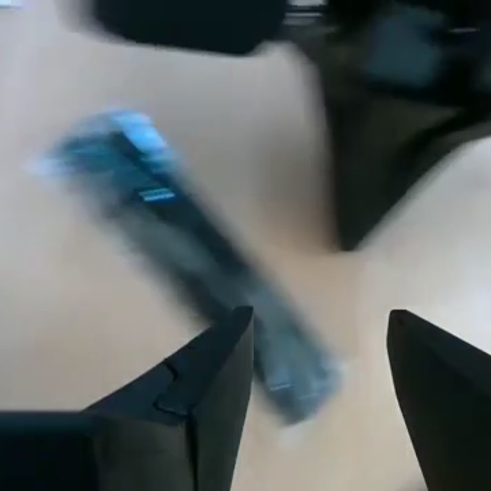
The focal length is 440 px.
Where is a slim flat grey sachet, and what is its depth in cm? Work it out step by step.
Position in the image: (197, 268)
Opposite edges: (80, 124), (333, 392)
Span in the image = √((333 - 80)² + (392 - 124)²) = 369 px
Actual span ≈ 12.9 cm
Distance = focal length · actual span / span in the image = 440 · 12.9 / 369 = 15.4 cm
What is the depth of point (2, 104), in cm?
14.2
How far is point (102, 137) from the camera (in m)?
0.15
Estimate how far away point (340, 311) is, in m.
0.17
